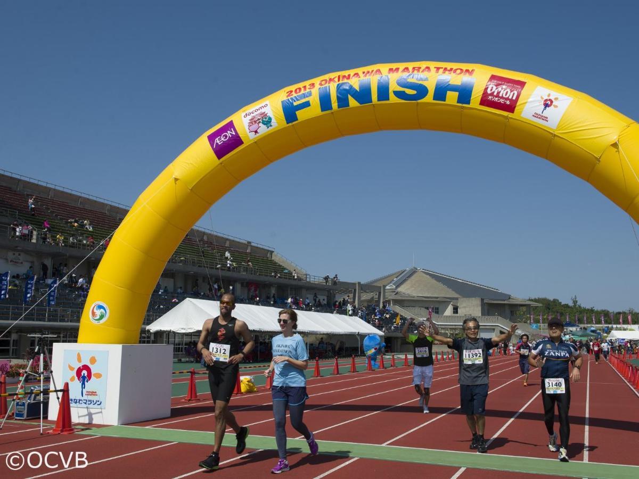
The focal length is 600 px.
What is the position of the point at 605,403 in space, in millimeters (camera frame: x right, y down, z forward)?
(7346, 4210, 15352)

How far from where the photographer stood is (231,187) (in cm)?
1155

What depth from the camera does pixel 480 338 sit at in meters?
8.52

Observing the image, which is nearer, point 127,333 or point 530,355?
point 530,355

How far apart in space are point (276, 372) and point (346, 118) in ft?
17.5

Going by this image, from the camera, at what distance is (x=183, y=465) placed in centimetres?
742

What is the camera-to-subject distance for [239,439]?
773cm

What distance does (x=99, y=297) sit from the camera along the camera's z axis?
439 inches

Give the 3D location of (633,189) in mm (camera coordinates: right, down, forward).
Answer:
(4592, -727, 8719)

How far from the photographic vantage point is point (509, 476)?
6848 millimetres

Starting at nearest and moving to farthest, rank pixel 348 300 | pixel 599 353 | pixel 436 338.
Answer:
pixel 436 338
pixel 599 353
pixel 348 300

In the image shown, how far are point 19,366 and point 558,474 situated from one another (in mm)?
19465

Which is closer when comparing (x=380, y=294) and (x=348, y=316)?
(x=348, y=316)

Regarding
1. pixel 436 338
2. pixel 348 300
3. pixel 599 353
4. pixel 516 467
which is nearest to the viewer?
pixel 516 467

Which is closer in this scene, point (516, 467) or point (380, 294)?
point (516, 467)

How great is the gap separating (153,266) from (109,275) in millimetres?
806

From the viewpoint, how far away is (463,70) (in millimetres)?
10039

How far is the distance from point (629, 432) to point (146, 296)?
8.91 m

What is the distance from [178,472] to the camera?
708 centimetres

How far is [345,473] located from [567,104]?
21.0 ft

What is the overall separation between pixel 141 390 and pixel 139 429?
3.56 ft

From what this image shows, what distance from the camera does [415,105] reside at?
10.3 m

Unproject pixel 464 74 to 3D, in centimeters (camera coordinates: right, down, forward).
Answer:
(243, -276, 998)
